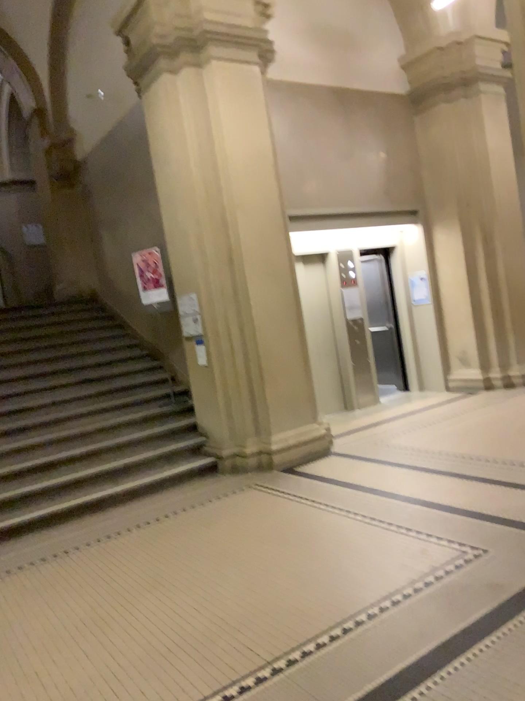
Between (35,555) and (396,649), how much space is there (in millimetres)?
2853

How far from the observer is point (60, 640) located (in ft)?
9.72

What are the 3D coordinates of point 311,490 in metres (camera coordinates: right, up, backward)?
(0.42, -1.22, -4.80)

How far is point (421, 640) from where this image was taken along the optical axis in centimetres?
248

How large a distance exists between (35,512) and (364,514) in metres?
2.67

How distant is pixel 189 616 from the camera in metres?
3.00

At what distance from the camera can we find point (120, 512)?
4.89 meters

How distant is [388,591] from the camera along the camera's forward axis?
115 inches

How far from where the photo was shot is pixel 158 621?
118 inches

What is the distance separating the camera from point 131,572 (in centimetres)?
368

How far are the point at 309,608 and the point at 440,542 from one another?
3.24ft

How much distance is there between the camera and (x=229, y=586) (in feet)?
10.7

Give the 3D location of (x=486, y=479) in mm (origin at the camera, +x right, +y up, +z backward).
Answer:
(1715, -1036, -4414)

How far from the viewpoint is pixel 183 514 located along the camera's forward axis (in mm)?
4629

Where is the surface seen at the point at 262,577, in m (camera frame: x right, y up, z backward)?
(0.01, -1.34, -3.30)
